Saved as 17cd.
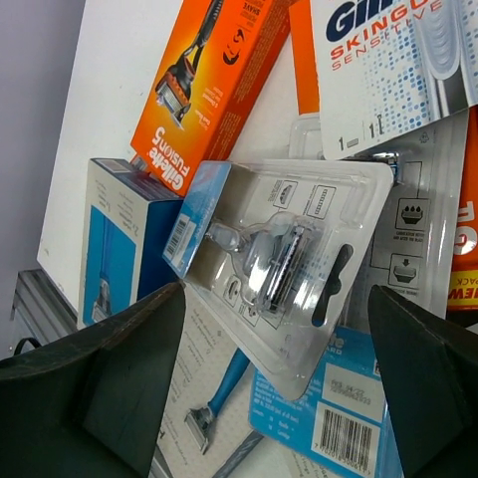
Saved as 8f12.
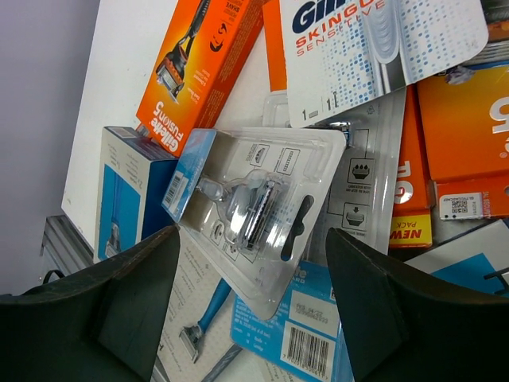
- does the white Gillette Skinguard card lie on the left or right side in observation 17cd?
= right
